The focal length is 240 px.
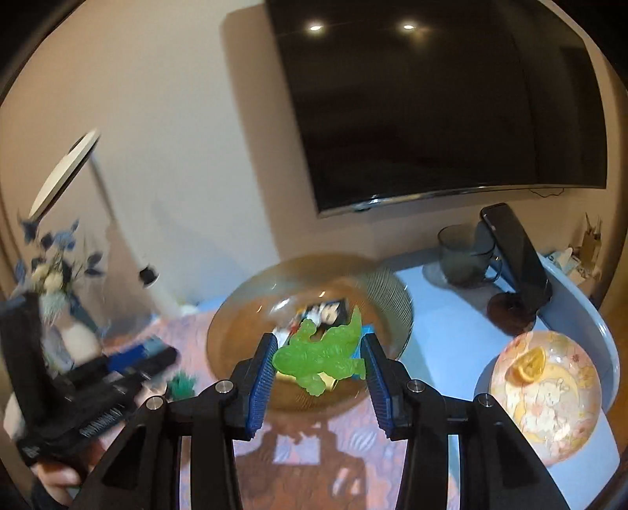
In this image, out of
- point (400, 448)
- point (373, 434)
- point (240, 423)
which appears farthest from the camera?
point (373, 434)

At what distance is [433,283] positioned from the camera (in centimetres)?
39.5

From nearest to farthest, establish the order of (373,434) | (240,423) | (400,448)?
1. (240,423)
2. (400,448)
3. (373,434)

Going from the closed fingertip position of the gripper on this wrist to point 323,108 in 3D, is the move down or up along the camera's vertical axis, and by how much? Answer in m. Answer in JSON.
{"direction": "up", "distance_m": 0.242}

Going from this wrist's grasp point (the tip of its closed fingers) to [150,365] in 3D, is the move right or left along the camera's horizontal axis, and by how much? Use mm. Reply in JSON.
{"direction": "left", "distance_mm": 128}

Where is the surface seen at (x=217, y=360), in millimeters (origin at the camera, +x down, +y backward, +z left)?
(104, -273, 124)

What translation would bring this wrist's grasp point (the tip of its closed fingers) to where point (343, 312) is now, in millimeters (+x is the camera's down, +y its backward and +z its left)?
(12, -206, -36)

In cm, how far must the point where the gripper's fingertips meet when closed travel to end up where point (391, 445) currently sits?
16.8

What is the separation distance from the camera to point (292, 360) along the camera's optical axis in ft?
0.41

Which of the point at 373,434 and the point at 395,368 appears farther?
the point at 373,434

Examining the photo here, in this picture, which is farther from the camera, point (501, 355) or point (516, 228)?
point (516, 228)

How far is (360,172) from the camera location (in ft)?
0.96

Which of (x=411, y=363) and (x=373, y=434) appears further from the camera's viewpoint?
(x=411, y=363)

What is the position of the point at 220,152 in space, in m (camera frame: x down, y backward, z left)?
(-0.211, -0.346, 0.162)

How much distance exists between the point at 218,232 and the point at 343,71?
347 mm

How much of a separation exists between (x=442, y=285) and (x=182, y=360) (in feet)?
1.54

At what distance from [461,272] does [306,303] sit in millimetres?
261

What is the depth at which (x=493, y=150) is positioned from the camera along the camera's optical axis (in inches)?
10.59

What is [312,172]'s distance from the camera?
0.950 feet

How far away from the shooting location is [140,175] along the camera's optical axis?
340mm

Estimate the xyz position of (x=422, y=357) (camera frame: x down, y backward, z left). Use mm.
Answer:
(104, -280, -137)

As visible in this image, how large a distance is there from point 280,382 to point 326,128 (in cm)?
32.6

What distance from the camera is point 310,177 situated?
11.56 inches

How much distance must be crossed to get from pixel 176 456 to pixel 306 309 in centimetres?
32.7

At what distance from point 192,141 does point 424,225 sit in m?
0.47

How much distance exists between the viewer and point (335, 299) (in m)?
0.39

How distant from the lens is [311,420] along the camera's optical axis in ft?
0.79
